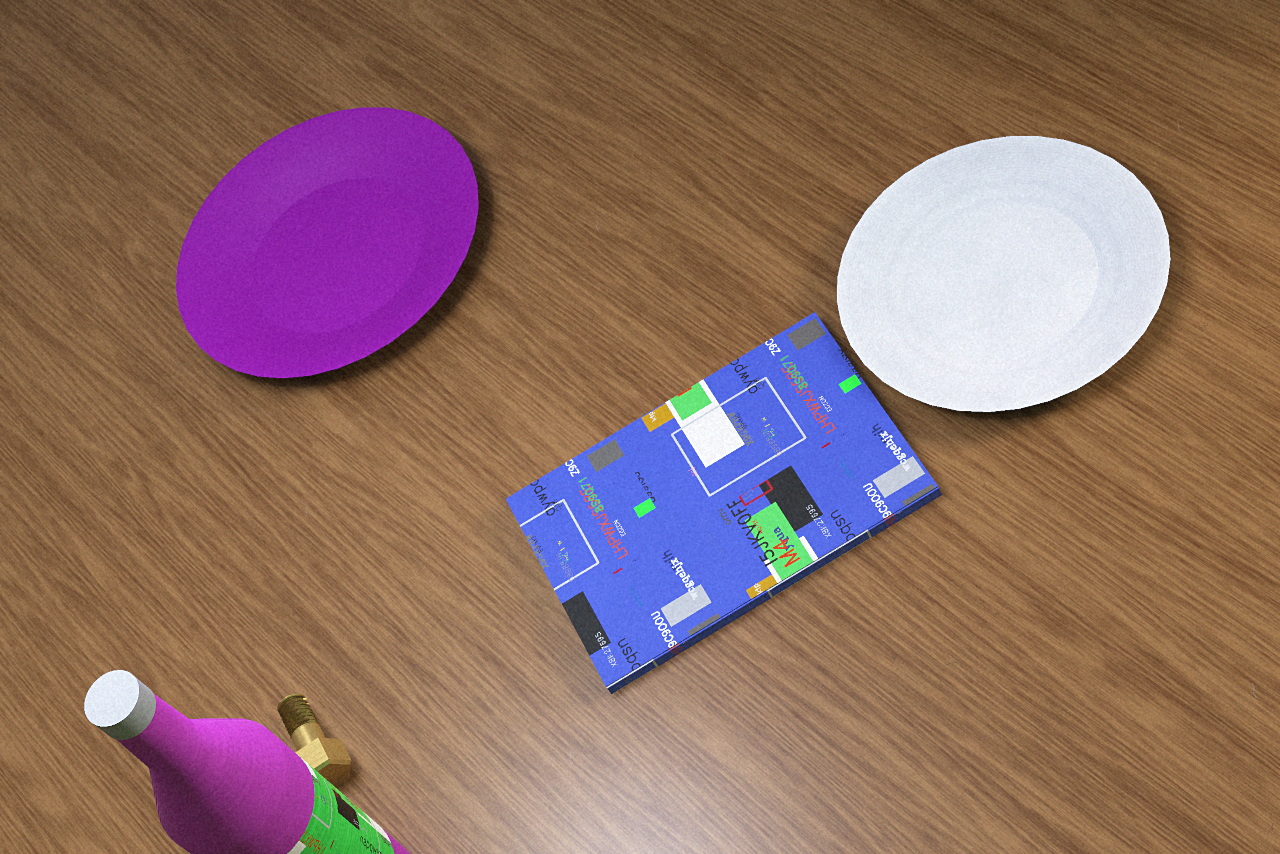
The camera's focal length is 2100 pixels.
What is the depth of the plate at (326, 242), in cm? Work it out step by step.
True size ≈ 23.9 cm
Opposite edges: (195, 341), (458, 144)
Size in the image = sqrt((458 - 195)^2 + (341 - 144)^2) = 329 px
Depth = focal length * true size / size in the image = 2100 * 23.9 / 329 = 152.6 cm
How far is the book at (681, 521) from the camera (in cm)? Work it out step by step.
True size ≈ 23.6 cm
Opposite edges: (558, 596), (878, 403)
Size in the image = sqrt((878 - 558)^2 + (596 - 403)^2) = 374 px
Depth = focal length * true size / size in the image = 2100 * 23.6 / 374 = 132.5 cm
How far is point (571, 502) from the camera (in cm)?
136.5
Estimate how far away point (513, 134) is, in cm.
156.2
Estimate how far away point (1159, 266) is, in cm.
131.2
